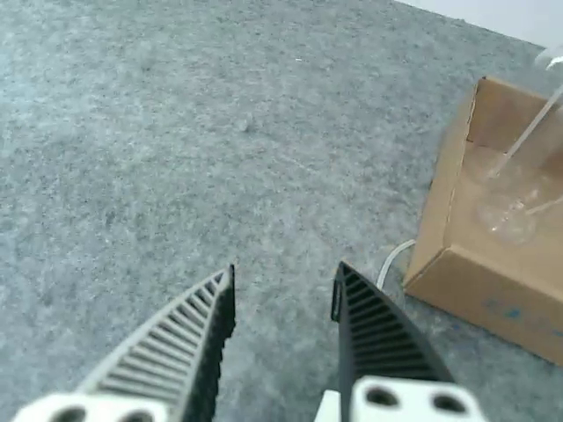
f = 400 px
Work out how far the spot at [98, 110] is from the camera's viewpoint. Measure in cm. Digits only.
Answer:
26.2
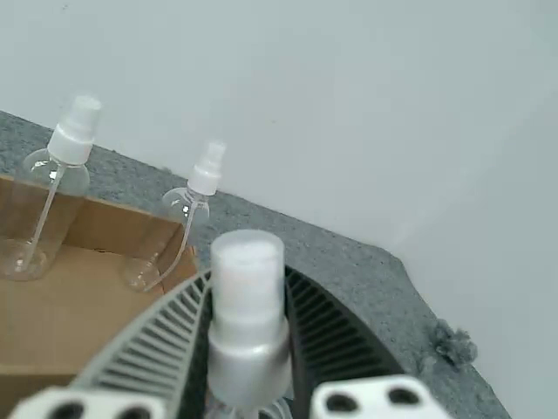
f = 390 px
Work out how far the spot at [513, 263] is from the camera's viewpoint. Measure in cm. Digits only.
Answer:
70.0
